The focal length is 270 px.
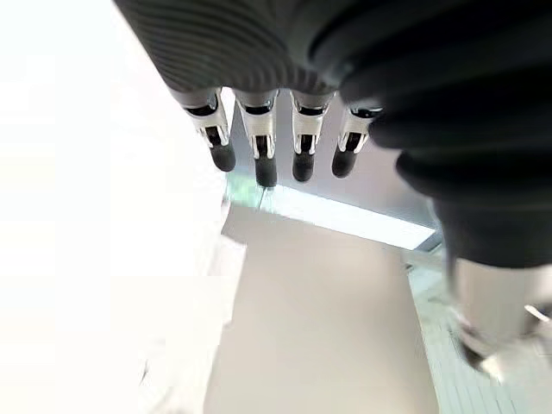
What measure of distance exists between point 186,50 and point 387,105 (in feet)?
0.176

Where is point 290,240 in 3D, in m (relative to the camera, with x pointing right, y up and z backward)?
(0.040, -0.080, -1.237)

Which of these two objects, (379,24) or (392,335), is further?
(392,335)

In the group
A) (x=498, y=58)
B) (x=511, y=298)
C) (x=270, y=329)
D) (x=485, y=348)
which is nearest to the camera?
(x=498, y=58)

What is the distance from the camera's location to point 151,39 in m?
0.070

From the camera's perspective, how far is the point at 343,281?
1213 mm

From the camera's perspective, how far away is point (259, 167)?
17.6cm

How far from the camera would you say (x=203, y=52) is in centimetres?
7.1

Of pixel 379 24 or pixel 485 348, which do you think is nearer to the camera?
pixel 379 24

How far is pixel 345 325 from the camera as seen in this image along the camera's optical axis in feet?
3.669

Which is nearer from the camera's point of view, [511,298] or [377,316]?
[511,298]

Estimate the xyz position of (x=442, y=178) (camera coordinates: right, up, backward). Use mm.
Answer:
(45, 13, -76)

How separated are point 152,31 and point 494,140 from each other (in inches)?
3.26

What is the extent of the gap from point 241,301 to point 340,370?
0.457m

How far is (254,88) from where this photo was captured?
8.1cm

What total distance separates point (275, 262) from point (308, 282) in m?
0.166

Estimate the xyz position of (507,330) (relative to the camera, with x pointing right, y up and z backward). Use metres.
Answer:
(0.167, -0.080, -0.199)

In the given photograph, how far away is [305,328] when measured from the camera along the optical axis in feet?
3.493

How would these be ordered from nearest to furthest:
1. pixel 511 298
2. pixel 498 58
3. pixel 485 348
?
pixel 498 58 < pixel 511 298 < pixel 485 348

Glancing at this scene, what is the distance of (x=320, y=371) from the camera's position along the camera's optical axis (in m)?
1.002

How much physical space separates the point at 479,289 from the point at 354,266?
3.738 feet

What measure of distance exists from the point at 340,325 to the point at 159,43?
1.174 m

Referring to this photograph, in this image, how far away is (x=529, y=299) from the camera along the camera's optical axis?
162mm
